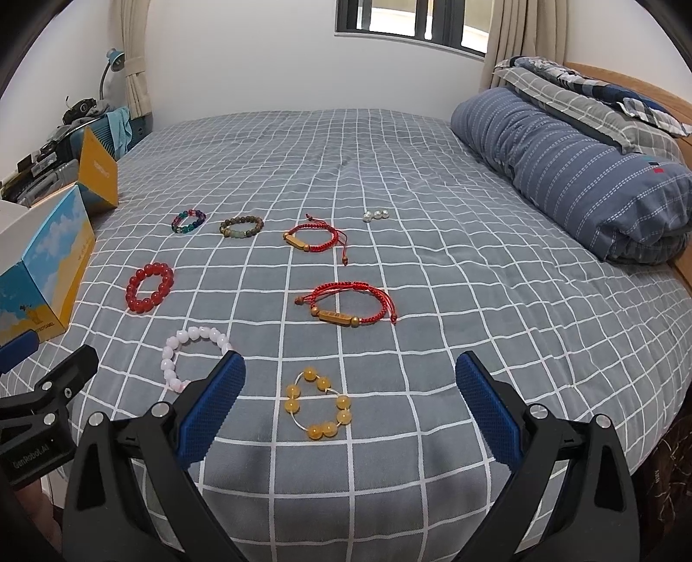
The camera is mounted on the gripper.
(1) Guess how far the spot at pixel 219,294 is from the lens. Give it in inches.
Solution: 9.6 inches
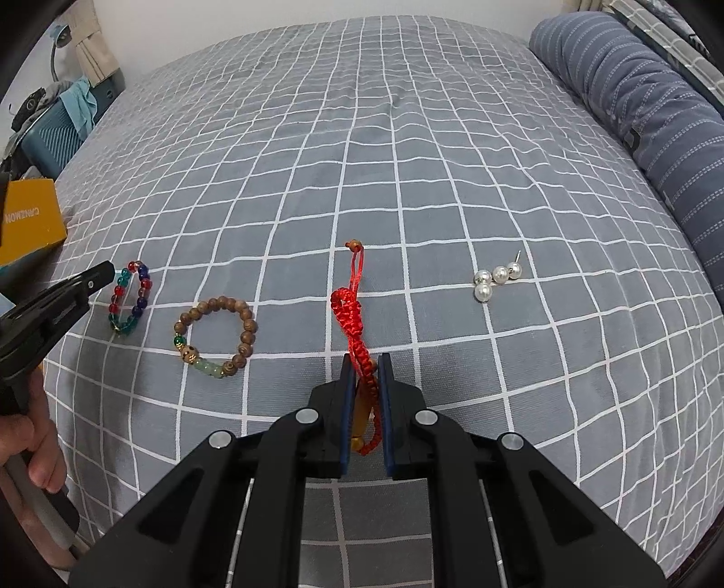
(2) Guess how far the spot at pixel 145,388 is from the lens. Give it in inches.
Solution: 5.5 inches
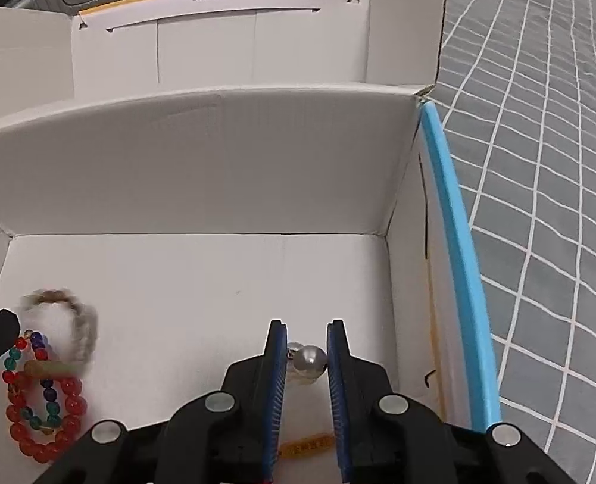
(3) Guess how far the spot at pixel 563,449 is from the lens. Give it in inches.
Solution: 6.2 inches
